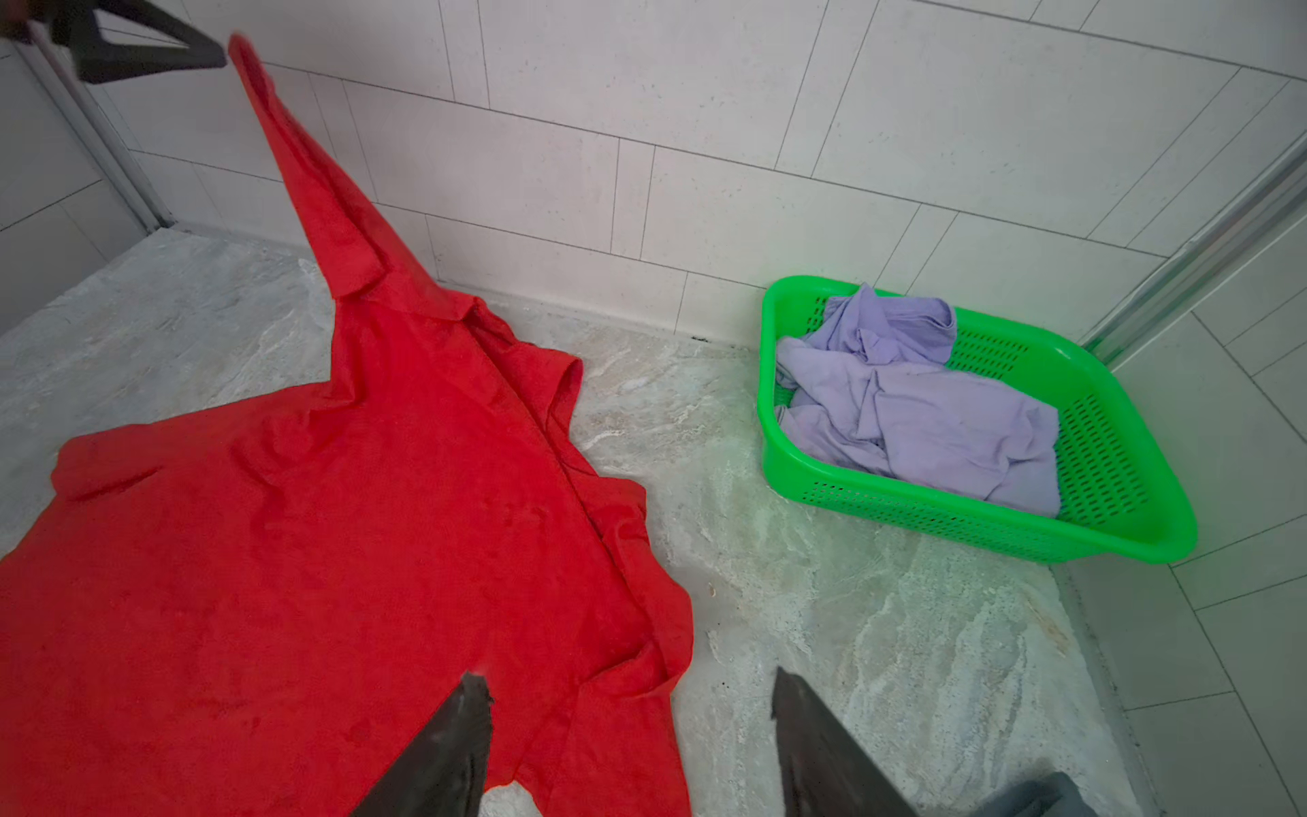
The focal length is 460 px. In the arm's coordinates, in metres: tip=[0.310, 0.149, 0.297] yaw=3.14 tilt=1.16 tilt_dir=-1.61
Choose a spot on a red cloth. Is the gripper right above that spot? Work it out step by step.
Red cloth: pixel (279, 557)
Going straight down, the gripper lands at: (598, 798)
Offset right in the image ≈ -0.274 m
Offset up in the image ≈ 0.156 m
Image right, in the arm's axes = (cos(yaw), sin(yaw)) = (cos(3.14), sin(3.14)) = (-1.000, 0.002)
Image up, in the arm's axes = (-sin(yaw), cos(yaw)) = (-0.002, -1.000)
Move = offset right × image right + offset up × image up = -0.274 × (-1.000, 0.002) + 0.156 × (-0.002, -1.000) = (0.274, -0.157) m
Target = tip + move = (0.310, 0.149) + (0.274, -0.157) = (0.584, -0.008) m
Length of the move = √(0.274² + (-0.157)²) = 0.316 m
Lined up (within 0.02 m)? 0.316 ≥ 0.02, so no
